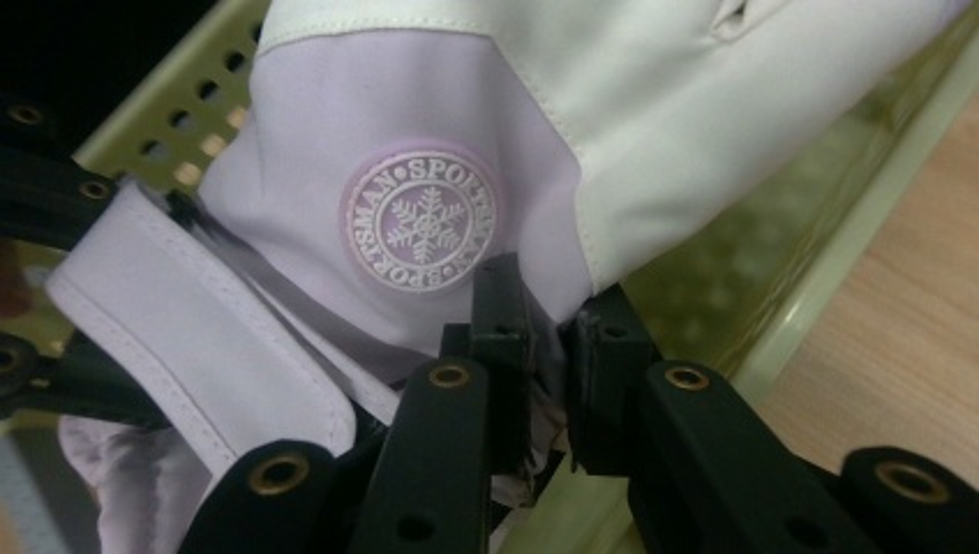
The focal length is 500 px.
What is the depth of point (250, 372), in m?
0.085
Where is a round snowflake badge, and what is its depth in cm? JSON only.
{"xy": [423, 220], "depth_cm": 8.8}
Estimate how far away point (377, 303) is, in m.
0.092
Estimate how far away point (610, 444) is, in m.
0.082
